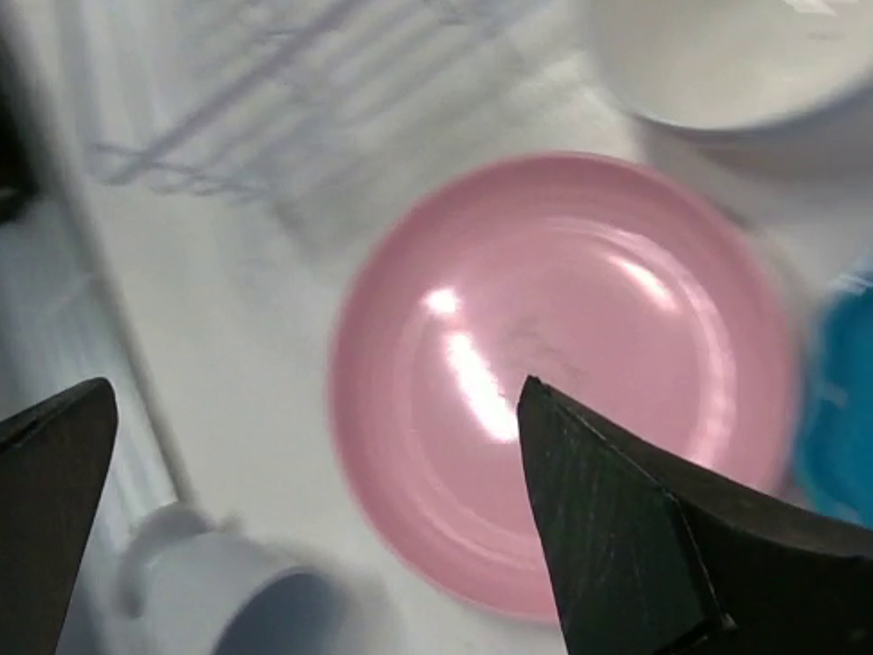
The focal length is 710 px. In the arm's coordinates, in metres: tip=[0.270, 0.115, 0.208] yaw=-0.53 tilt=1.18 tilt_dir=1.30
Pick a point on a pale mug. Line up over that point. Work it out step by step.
Pale mug: at (246, 632)
Going straight down, the gripper lands at: (574, 439)
Gap right in the picture ~ -0.165 m
Gap up in the picture ~ -0.094 m
Picture right, in the arm's axes = (cos(yaw), sin(yaw)) = (cos(-0.53), sin(-0.53)) = (0.863, -0.506)
Picture up, in the arm's axes = (-sin(yaw), cos(yaw)) = (0.506, 0.863)
Move = gap right * picture right + gap up * picture up = -0.165 * (0.863, -0.506) + (-0.094) * (0.506, 0.863) = (-0.190, 0.002) m
Goal = tip + move = (0.270, 0.115) + (-0.190, 0.002) = (0.080, 0.117) m
Distance to move = sqrt((-0.190)**2 + 0.002**2) = 0.190 m
Lined up already (within 0.02 m)? 0.190 >= 0.02, so no
